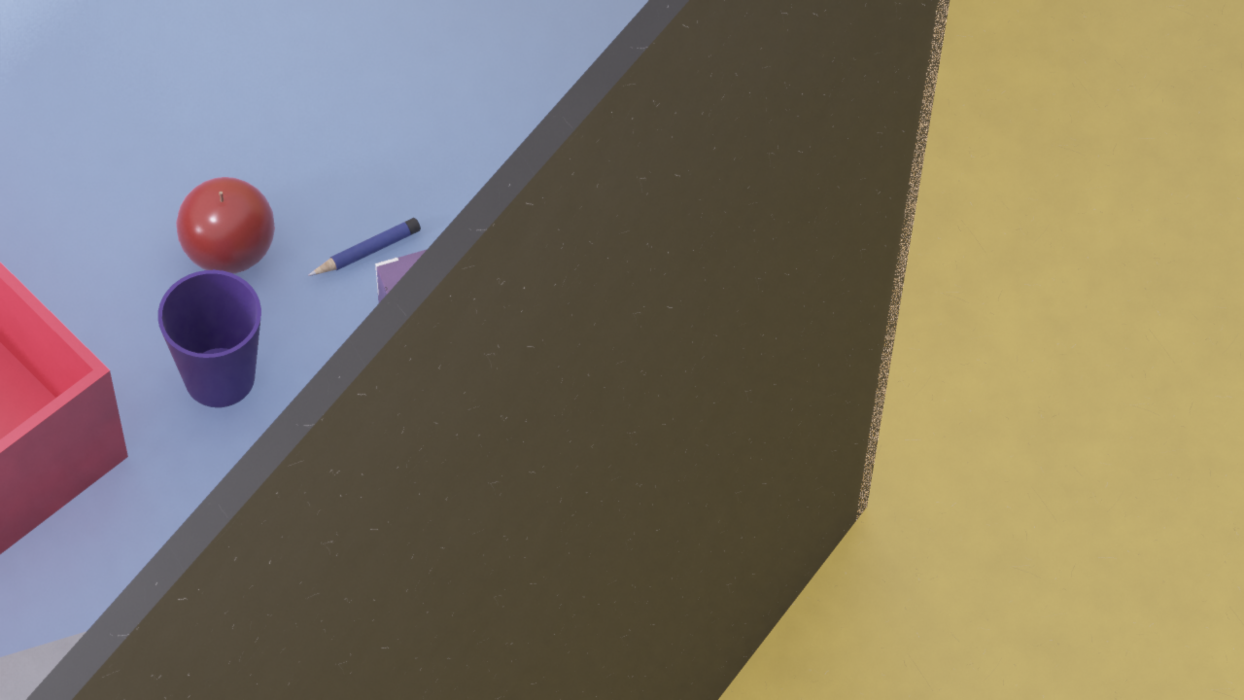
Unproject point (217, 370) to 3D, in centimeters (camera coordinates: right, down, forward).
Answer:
(-28.5, 1.5, 242.5)

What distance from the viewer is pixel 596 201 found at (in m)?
2.160

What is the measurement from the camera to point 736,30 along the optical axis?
2.217 m

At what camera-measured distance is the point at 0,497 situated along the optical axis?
7.759 feet

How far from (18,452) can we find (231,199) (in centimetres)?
26.9

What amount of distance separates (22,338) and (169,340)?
0.385ft

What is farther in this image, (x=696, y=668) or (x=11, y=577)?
(x=696, y=668)

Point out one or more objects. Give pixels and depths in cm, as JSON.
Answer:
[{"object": "cup", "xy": [213, 334], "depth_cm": 249.3}]

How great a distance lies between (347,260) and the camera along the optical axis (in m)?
2.541

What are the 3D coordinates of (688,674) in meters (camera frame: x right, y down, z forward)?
(0.059, 0.285, 3.026)

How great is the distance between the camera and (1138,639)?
3.218m

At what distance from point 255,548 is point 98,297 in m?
0.605

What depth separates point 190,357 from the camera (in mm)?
2408

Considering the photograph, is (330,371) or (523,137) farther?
(523,137)

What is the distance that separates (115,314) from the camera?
2.524 meters

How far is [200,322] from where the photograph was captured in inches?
97.55

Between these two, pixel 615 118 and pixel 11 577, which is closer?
pixel 615 118

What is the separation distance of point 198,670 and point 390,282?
1.751 ft
